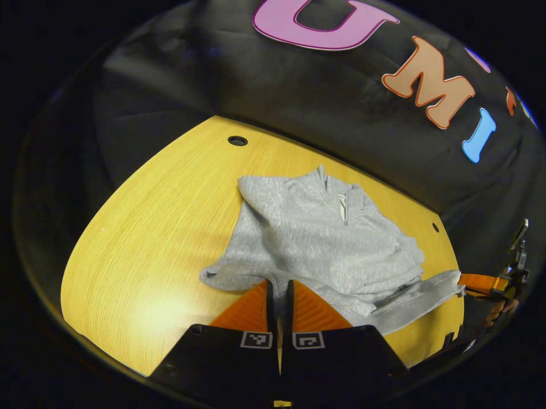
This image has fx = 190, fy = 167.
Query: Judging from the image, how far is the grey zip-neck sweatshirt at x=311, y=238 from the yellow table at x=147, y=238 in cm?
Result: approximately 24.2 centimetres
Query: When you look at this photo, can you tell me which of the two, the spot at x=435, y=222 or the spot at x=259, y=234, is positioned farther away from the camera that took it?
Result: the spot at x=435, y=222
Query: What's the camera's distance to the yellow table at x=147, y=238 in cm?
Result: approximately 21.5 centimetres
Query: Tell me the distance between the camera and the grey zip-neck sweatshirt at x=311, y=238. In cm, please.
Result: approximately 25.0 centimetres
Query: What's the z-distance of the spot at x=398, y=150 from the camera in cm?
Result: approximately 40.9 centimetres
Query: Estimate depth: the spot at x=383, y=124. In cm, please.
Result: approximately 37.5 centimetres
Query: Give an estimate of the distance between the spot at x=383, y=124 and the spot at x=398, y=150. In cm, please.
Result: approximately 10.1 centimetres
